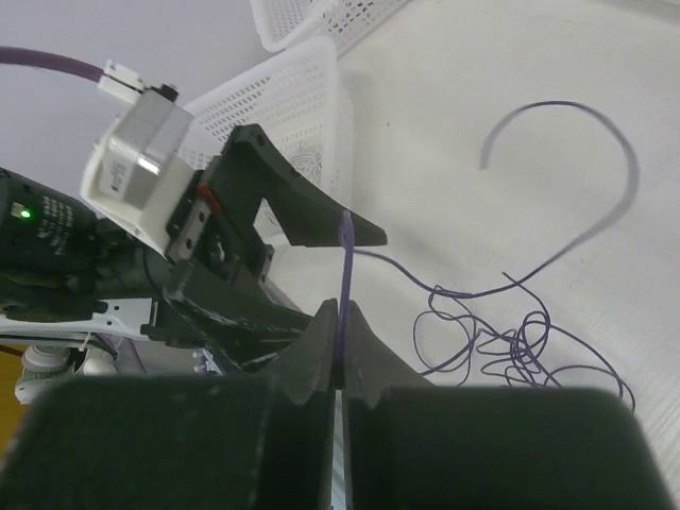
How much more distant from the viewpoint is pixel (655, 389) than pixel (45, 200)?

Looks like 4.3 inches.

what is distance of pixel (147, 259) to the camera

Maybe 10.1 inches.

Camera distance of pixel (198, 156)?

About 28.0 inches.

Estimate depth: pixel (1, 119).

Its depth is about 22.5 inches.

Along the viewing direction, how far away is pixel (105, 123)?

The camera is 25.8 inches from pixel (105, 123).

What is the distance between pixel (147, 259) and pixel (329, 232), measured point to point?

Somewhere around 4.9 inches.

